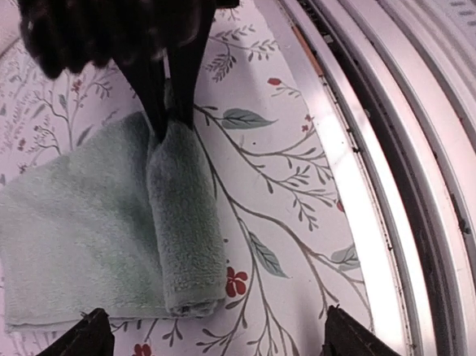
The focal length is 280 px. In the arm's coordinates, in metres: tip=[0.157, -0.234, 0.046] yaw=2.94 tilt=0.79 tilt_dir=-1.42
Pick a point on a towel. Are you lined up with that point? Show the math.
Towel: at (108, 227)
Where the gripper would land, going straight down: (246, 308)
Offset right in the picture ≈ -0.084 m
Offset up in the picture ≈ 0.045 m
Picture right, in the arm's axes = (cos(yaw), sin(yaw)) = (cos(2.94), sin(2.94)) = (-0.980, 0.200)
Picture up, in the arm's axes = (-sin(yaw), cos(yaw)) = (-0.200, -0.980)
Move = offset right × picture right + offset up × picture up = -0.084 × (-0.980, 0.200) + 0.045 × (-0.200, -0.980) = (0.073, -0.061) m
Target = tip + move = (0.157, -0.234) + (0.073, -0.061) = (0.230, -0.295) m
Distance to move = √(0.073² + (-0.061)²) = 0.095 m
Lined up (within 0.02 m)? 0.095 ≥ 0.02, so no
